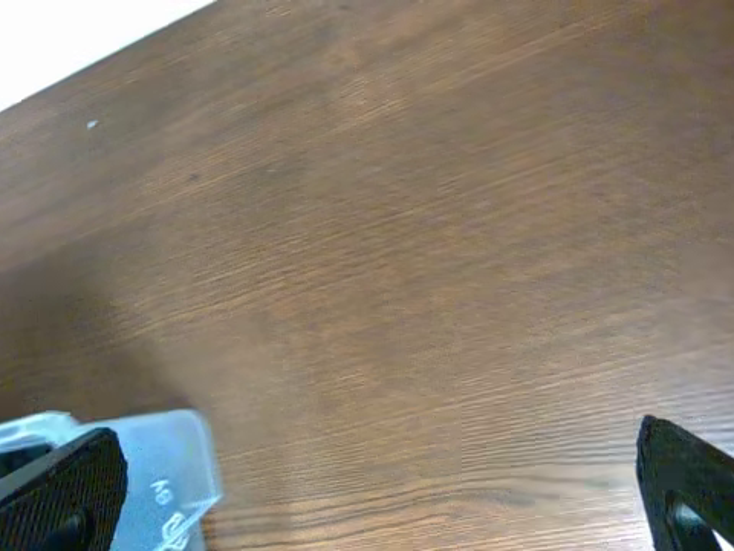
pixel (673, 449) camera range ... 3.2 in.
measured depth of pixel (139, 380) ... 15.3 in.
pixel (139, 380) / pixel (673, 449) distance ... 15.3 in.
